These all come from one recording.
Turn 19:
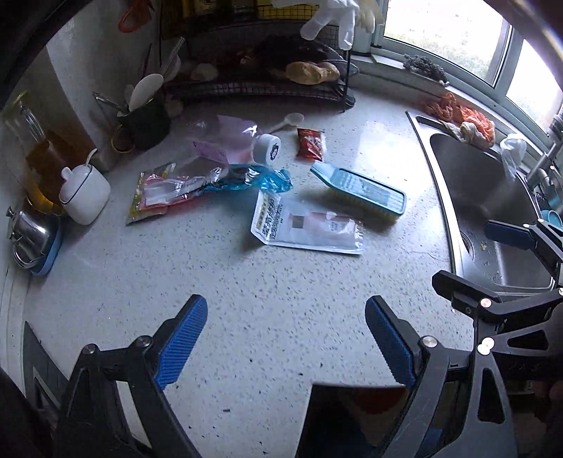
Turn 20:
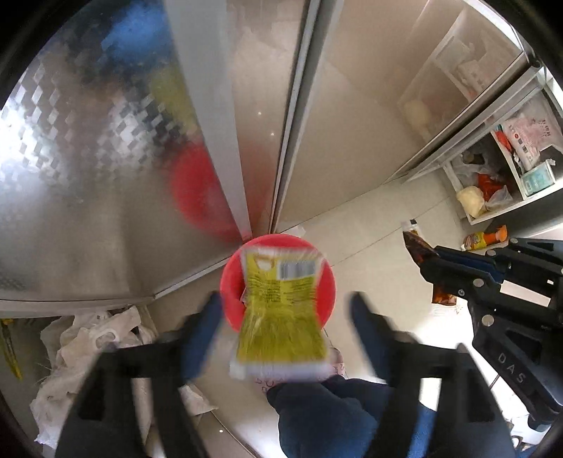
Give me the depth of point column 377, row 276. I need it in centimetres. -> Somewhere near 63.3 centimetres.
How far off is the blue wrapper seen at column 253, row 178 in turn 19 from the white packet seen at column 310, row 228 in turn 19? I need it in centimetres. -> About 8.3 centimetres.
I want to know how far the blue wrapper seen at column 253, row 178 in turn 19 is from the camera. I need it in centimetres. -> About 23.2 centimetres.
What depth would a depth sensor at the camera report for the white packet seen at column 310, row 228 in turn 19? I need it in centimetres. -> Close to 22.3 centimetres.
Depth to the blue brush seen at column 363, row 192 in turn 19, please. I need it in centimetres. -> About 22.6 centimetres.
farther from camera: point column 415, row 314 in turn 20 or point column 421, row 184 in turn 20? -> Point column 421, row 184 in turn 20 is further.
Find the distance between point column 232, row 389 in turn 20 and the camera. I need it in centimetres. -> I'd estimate 52.5 centimetres.
